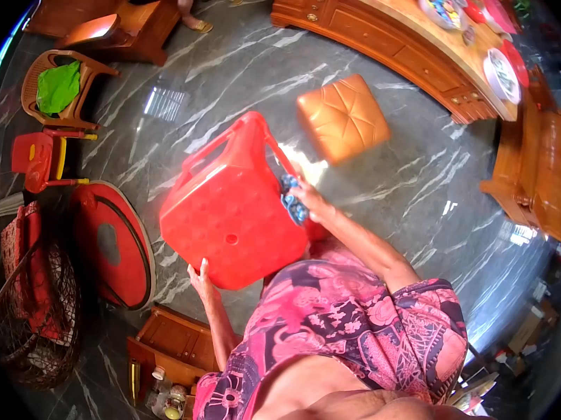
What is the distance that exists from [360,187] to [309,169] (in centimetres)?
268.4

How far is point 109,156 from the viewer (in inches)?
48.07

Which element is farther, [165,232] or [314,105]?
[314,105]

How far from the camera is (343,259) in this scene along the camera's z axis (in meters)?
0.545

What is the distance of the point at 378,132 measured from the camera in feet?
2.702

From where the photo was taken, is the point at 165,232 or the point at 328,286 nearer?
the point at 328,286

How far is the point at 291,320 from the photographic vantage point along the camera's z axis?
284 millimetres

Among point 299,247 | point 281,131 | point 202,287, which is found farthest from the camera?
point 281,131

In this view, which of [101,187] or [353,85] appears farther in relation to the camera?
[101,187]

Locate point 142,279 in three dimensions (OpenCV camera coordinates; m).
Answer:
(-1.055, 0.529, 1.342)

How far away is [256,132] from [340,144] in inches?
14.01

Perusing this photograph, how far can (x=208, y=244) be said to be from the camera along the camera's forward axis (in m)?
0.502

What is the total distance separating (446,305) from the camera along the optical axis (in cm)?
19.6

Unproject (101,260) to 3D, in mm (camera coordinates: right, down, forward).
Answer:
(-1632, 455, 1415)

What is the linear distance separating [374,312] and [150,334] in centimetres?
154.1

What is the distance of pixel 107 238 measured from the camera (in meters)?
1.303

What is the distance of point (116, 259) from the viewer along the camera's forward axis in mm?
1357

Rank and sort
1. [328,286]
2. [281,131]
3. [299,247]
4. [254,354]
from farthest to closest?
[281,131] > [299,247] > [328,286] > [254,354]

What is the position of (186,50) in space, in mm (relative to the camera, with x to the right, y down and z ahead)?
(-679, -1127, 1105)

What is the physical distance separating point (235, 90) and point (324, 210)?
104.4 cm

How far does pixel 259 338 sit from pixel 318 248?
0.399m

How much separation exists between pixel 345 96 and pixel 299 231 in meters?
0.641

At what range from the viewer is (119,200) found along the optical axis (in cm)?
124.5
